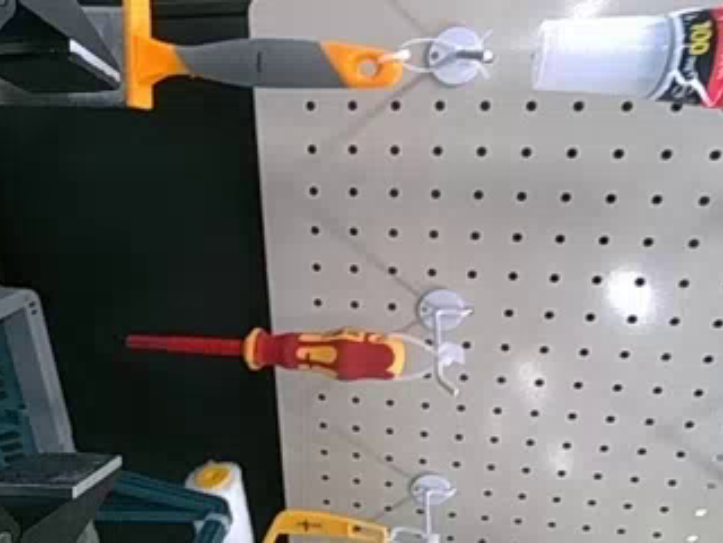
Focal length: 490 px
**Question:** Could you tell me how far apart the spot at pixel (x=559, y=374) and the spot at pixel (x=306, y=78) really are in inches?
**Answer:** 11.1 inches

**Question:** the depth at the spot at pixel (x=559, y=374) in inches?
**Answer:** 14.8 inches

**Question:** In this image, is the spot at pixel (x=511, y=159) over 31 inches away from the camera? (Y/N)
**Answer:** N

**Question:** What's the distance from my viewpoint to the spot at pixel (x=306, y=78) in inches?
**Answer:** 9.7 inches

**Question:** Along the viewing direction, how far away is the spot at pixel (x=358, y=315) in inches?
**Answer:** 15.1 inches

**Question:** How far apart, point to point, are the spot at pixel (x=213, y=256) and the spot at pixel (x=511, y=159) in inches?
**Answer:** 9.5 inches

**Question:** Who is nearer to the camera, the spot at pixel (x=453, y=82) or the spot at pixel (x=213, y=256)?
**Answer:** the spot at pixel (x=453, y=82)

